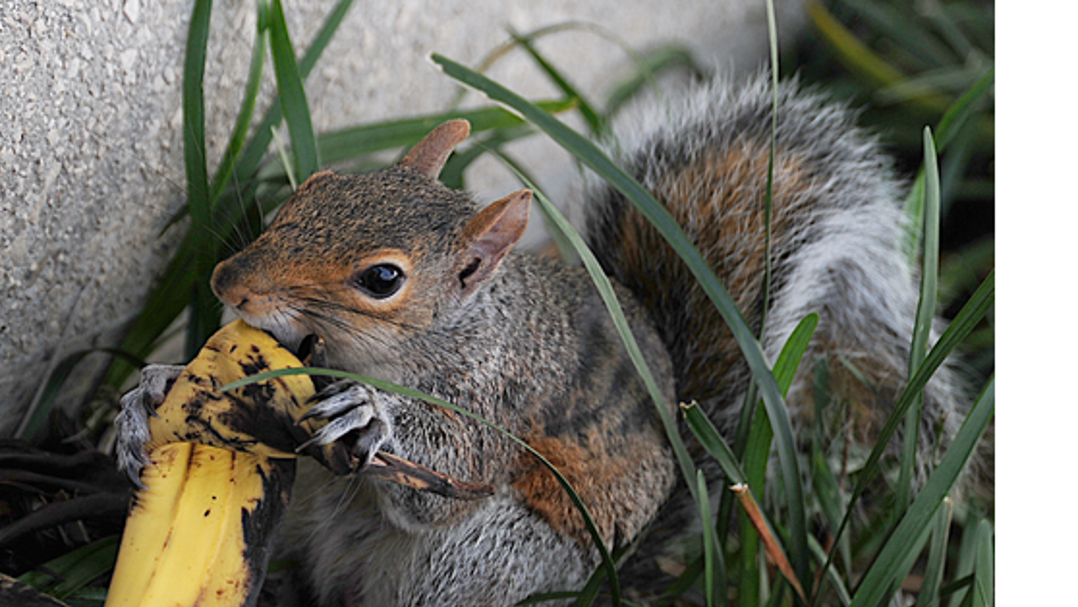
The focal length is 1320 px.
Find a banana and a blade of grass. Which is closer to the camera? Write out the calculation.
Banana: at (190, 551), depth ≈ 27.6 cm
Blade of grass: at (690, 260), depth ≈ 30.5 cm
Comparison: 27.6 < 30.5
Answer: banana
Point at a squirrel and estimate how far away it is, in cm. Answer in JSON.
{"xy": [553, 375], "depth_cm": 31.9}
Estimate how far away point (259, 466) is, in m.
0.29
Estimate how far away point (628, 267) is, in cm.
37.2
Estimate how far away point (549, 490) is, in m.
0.32
